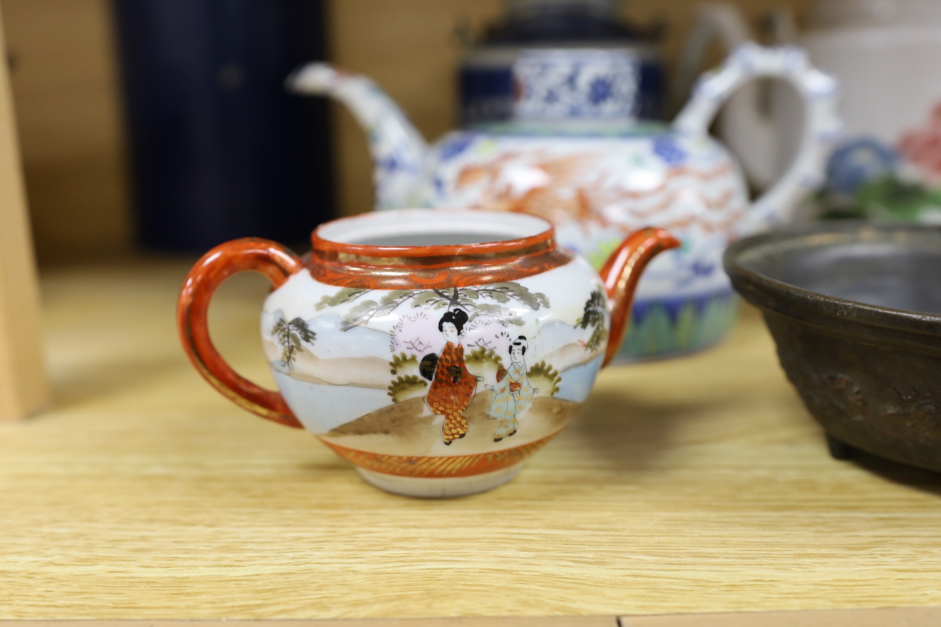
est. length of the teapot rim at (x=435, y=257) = 7.9 cm.
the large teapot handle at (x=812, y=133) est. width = 6.8 cm.
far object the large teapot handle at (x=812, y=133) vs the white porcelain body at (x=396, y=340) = The large teapot handle.
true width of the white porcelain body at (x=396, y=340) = 10.0 cm.
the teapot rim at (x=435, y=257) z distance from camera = 40.8 cm.
